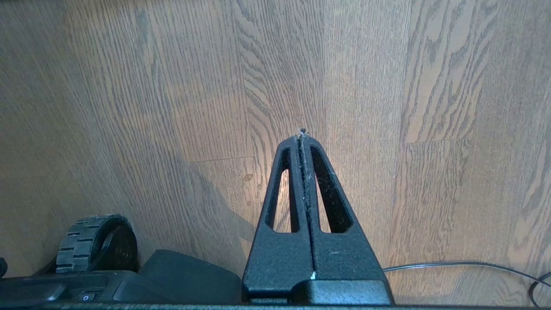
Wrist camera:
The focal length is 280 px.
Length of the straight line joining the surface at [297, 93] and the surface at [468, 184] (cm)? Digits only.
34.8

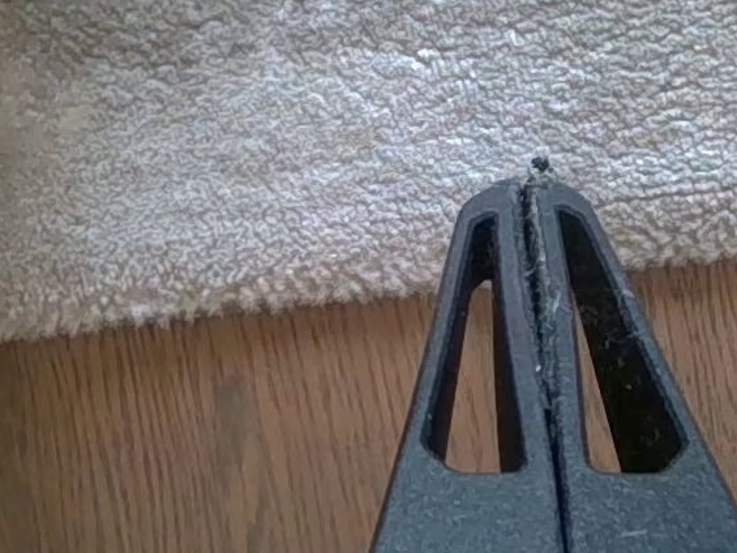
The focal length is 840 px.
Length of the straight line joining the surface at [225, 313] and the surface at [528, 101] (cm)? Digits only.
16.0

